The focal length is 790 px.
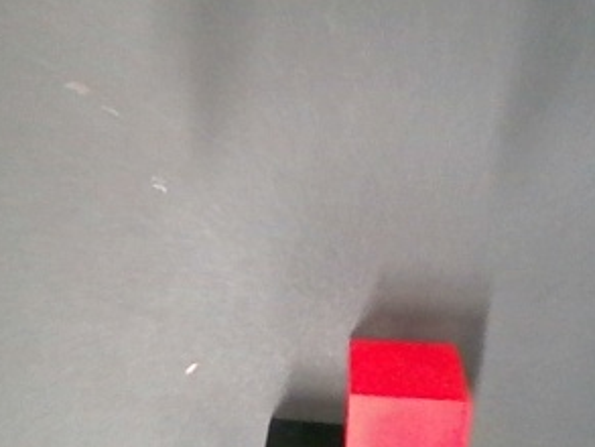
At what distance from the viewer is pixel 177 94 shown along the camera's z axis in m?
0.248

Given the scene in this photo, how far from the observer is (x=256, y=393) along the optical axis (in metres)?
0.278

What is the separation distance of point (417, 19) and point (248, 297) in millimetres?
104

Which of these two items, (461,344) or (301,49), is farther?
(461,344)

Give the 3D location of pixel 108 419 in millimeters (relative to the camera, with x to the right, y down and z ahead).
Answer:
(-70, 73, 284)

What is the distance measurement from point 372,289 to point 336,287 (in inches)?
0.47

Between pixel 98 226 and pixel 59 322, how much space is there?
0.131 feet

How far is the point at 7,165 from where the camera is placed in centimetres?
25.7

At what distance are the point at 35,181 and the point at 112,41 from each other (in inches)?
2.15

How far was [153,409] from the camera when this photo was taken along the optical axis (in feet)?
0.925

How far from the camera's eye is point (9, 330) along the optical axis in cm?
27.5

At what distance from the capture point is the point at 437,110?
24.6 cm

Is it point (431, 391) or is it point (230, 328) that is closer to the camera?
point (431, 391)

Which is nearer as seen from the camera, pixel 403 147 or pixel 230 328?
pixel 403 147

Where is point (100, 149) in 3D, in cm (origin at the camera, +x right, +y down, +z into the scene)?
(-6.5, -2.4, 25.4)

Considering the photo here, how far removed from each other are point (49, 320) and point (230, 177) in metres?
0.085

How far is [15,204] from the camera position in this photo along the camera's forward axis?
0.261 m

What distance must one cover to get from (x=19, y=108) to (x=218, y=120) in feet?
0.216

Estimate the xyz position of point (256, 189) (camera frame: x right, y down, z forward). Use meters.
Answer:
(-0.014, -0.011, 0.256)

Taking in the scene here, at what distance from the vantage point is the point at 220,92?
0.810ft

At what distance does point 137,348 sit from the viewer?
0.275 m
